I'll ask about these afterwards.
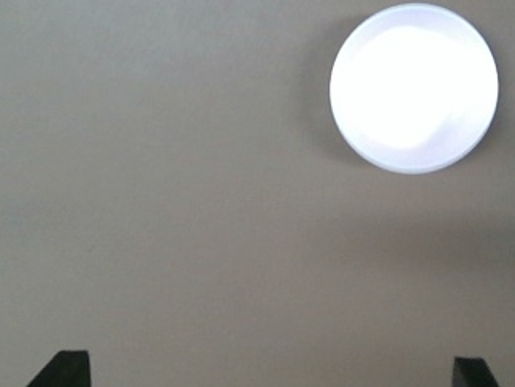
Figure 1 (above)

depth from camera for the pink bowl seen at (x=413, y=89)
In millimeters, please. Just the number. 455
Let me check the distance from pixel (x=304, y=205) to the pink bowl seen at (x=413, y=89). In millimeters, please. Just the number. 125
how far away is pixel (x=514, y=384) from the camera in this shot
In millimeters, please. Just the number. 495
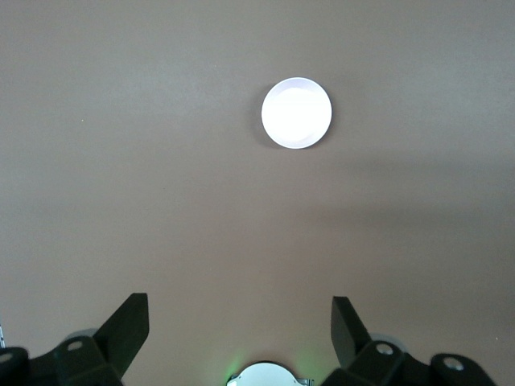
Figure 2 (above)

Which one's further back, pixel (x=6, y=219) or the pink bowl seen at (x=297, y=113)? pixel (x=6, y=219)
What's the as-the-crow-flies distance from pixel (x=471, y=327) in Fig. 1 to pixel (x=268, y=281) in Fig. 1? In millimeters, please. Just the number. 169
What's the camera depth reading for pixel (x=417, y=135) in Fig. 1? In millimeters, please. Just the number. 459
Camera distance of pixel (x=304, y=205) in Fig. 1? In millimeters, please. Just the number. 495
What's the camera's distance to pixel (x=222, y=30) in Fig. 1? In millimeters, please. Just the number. 478
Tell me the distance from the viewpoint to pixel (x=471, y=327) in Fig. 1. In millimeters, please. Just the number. 492
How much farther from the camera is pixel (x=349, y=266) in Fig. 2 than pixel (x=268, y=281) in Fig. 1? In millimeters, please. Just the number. 118
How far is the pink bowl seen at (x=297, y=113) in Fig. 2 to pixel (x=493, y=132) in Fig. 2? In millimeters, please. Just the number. 354
